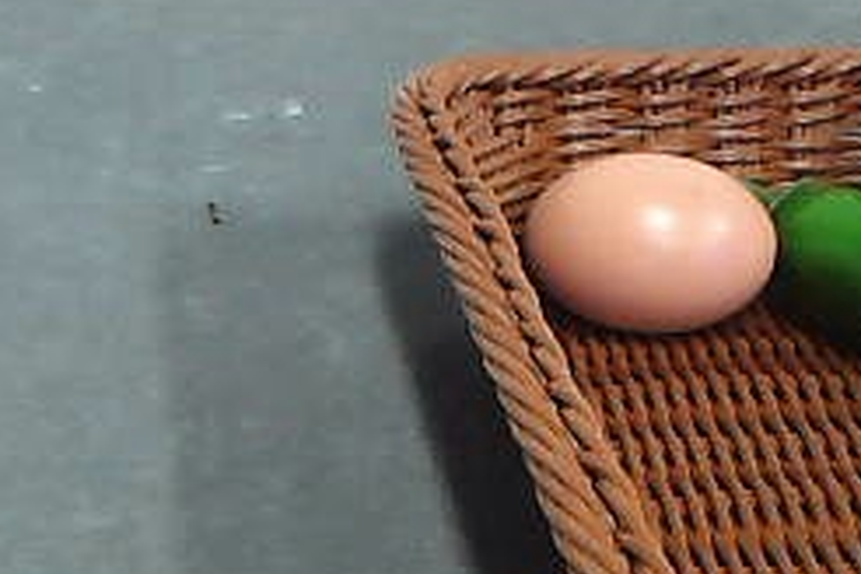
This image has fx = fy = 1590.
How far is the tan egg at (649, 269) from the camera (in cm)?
39.3
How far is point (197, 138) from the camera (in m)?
0.527
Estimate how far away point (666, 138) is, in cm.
42.0
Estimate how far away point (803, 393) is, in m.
0.377
